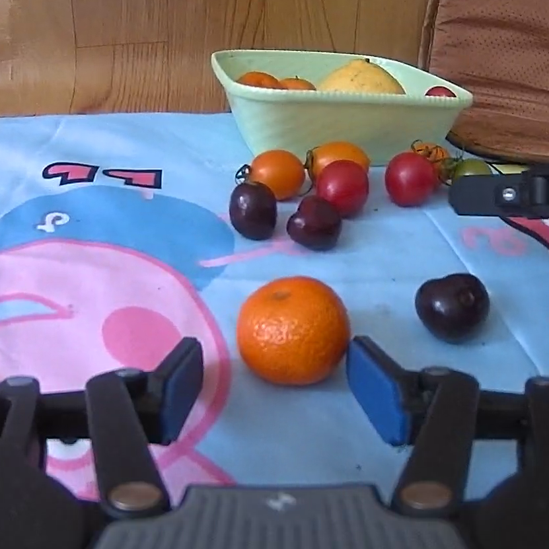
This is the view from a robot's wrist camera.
the tangerine at (292, 329) aperture needed (centimetres): 3
line length the tangerine at (292, 329) to the pale green square ribbed bowl at (295, 121) (centimetres): 17
